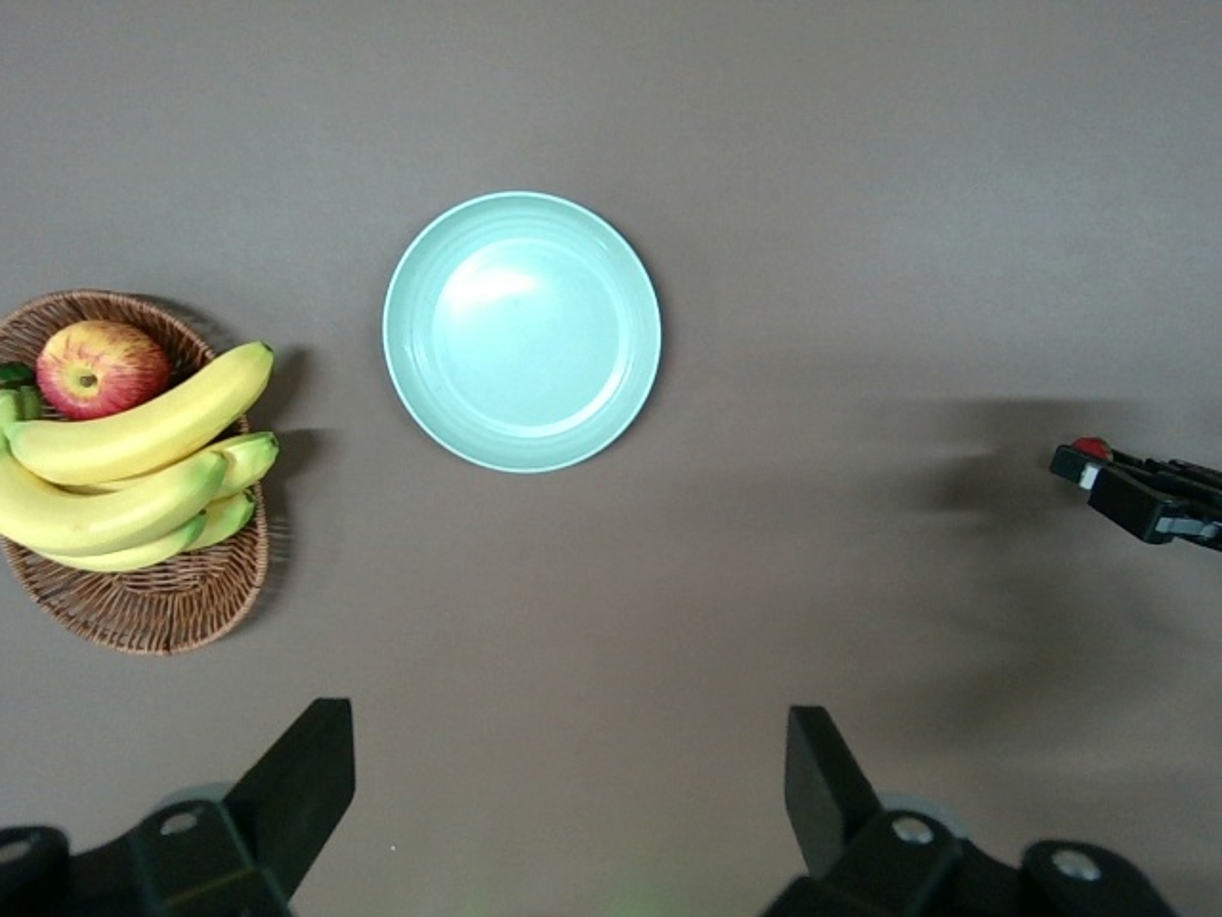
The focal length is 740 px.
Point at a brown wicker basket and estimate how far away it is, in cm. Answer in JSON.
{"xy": [163, 610], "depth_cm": 58.7}
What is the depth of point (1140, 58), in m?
0.504
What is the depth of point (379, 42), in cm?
50.5
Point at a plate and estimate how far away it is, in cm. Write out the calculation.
Pixel: (520, 319)
Endpoints: (522, 191), (522, 470)
Span in the image = 470 - 191 = 279 px
Real span ≈ 19.8 cm
Distance from the camera = focal length × real span / span in the image = 740 × 19.8 / 279 = 52.5 cm
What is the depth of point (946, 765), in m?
0.629
